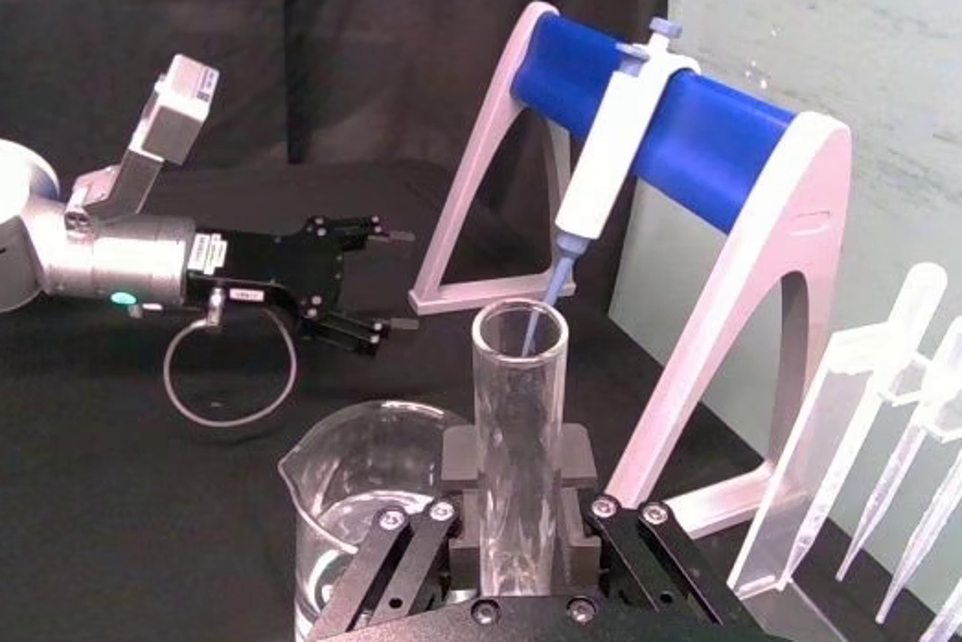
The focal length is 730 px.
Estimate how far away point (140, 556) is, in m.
0.399
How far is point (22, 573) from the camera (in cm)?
38.4
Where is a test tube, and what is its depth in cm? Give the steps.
Location: (517, 389)
Endpoints: (477, 447), (558, 447)
Span in the image = 558 - 477 = 81 px
Physical span ≈ 1.5 cm
Distance from the camera = focal length · physical span / span in the image = 730 · 1.5 / 81 = 13.5 cm
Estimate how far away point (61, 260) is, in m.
0.424
